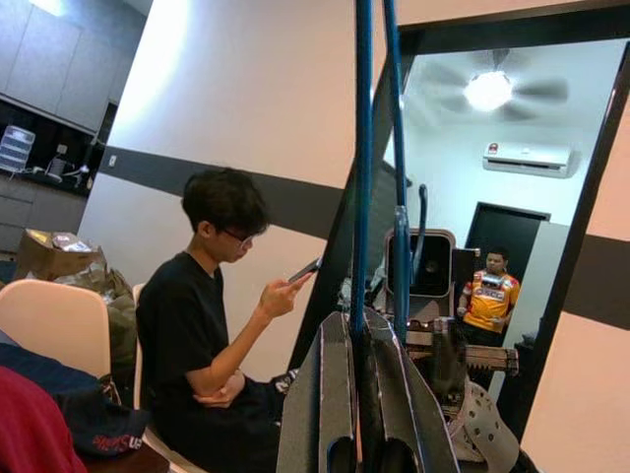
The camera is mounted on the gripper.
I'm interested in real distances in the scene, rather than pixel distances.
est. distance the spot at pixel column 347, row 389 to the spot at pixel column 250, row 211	93.7 centimetres
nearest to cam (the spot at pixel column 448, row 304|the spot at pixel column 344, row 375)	the spot at pixel column 344, row 375
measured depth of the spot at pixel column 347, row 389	7.5 centimetres
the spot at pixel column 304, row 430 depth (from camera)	6.9 centimetres
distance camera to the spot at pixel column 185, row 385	102.9 centimetres
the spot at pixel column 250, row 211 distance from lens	99.2 centimetres
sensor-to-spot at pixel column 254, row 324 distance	97.3 centimetres
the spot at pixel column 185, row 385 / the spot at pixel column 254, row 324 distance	25.9 centimetres
